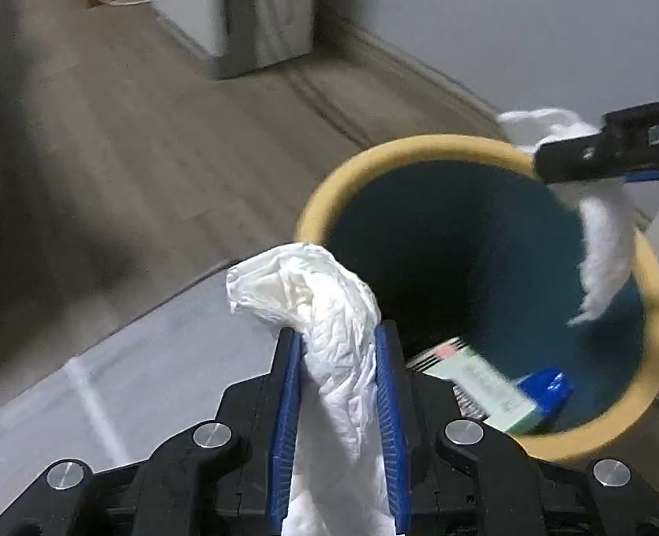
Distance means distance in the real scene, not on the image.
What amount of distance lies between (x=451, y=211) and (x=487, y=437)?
348mm

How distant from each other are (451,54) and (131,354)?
0.73 metres

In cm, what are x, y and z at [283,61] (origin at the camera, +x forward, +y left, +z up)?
(95.5, 9.9, 43.3)

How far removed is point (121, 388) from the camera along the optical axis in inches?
10.29

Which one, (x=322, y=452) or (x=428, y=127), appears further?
(x=428, y=127)

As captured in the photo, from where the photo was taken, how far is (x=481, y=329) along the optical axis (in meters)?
0.50

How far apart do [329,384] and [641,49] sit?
24.86 inches

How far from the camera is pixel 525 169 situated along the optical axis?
1.202ft

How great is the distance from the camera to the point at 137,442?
24.3 cm

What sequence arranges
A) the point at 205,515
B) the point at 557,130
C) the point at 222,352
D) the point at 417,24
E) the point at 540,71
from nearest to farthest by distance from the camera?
the point at 205,515, the point at 557,130, the point at 222,352, the point at 540,71, the point at 417,24

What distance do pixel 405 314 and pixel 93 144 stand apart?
0.61 meters

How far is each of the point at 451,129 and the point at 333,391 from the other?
793 millimetres

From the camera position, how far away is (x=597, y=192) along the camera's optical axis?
18.5cm

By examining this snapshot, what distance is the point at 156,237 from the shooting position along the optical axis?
63.8cm

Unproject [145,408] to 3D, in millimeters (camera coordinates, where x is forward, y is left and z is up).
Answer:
(255, 104, -81)

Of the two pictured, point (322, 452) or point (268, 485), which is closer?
point (268, 485)

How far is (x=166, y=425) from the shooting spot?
25.1cm

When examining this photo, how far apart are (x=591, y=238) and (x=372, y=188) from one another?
0.19 m

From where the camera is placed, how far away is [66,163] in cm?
72.3

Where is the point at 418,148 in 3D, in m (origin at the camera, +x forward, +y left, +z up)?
(0.362, -0.069, 0.091)

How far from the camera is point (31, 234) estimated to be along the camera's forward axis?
0.62 m

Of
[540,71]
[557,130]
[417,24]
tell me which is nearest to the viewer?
[557,130]

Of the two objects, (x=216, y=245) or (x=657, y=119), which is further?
(x=216, y=245)
